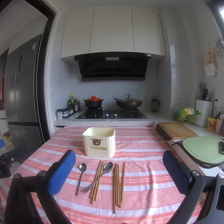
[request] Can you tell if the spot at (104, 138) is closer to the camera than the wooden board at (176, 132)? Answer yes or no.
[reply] Yes.
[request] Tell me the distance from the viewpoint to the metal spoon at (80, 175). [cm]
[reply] Somewhere near 38.0 cm.
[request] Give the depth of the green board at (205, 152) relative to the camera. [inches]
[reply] 13.6 in from the camera.
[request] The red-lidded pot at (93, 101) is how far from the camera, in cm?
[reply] About 120.1 cm from the camera.
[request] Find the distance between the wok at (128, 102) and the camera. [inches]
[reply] About 44.1 in from the camera.
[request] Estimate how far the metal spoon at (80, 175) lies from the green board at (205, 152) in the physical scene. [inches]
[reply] They're about 24.0 in apart.
